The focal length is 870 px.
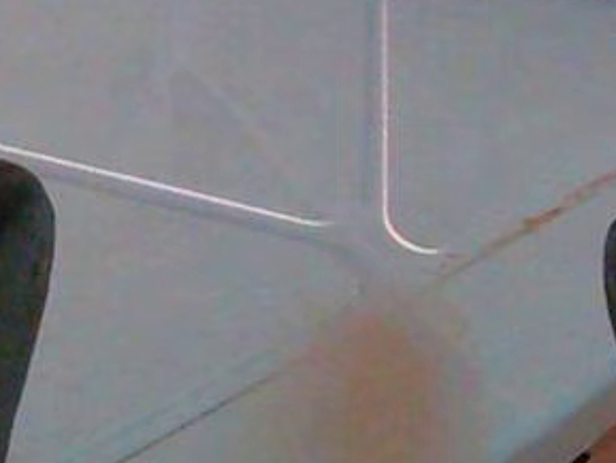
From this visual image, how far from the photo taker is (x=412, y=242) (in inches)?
6.47

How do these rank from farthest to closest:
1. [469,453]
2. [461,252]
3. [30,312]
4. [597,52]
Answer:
[597,52], [461,252], [469,453], [30,312]

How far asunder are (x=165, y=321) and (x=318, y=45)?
85 millimetres

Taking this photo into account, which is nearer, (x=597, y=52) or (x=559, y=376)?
(x=559, y=376)

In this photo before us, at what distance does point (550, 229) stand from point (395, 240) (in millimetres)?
31

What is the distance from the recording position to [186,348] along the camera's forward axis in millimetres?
144

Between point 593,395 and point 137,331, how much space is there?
77 millimetres

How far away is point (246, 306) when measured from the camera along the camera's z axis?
151mm

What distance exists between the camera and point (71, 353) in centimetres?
14.1

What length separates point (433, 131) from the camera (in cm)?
18.6

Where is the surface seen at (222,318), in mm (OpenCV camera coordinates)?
(-15, 15, 148)

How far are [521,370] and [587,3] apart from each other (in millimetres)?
117

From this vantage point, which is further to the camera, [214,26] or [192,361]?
[214,26]

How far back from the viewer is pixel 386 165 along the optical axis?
17.7cm

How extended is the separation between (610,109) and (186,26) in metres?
0.100

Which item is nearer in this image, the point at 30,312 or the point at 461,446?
the point at 30,312

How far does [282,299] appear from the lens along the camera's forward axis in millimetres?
152

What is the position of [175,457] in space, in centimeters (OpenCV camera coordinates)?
(-2.0, 3.3, 13.1)

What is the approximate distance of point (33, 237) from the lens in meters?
0.093

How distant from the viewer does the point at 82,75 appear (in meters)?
0.187

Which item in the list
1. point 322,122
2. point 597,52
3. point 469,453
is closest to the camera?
point 469,453

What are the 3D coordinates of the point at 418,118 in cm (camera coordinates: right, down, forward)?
(2.4, -2.5, 18.8)
